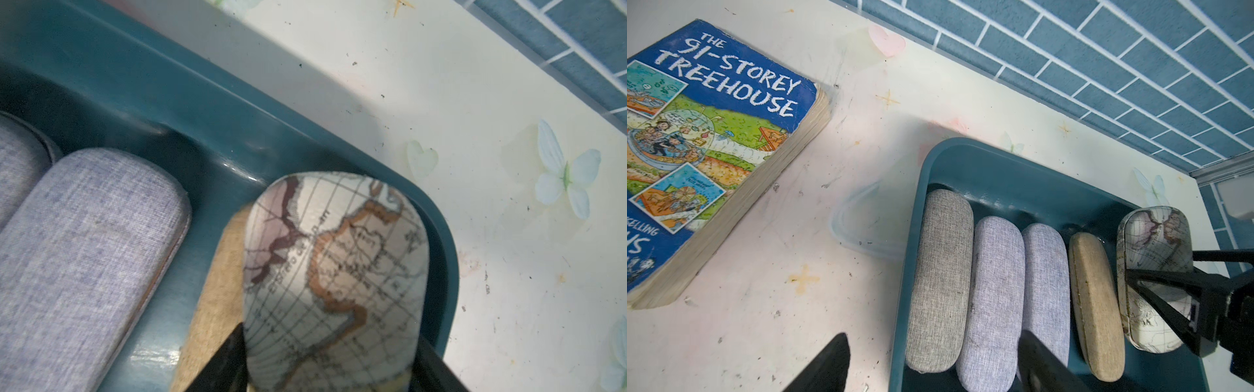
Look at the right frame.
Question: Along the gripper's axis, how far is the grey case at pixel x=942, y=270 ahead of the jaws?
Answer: Approximately 0.093 m

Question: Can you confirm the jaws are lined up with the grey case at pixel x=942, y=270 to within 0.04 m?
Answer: No

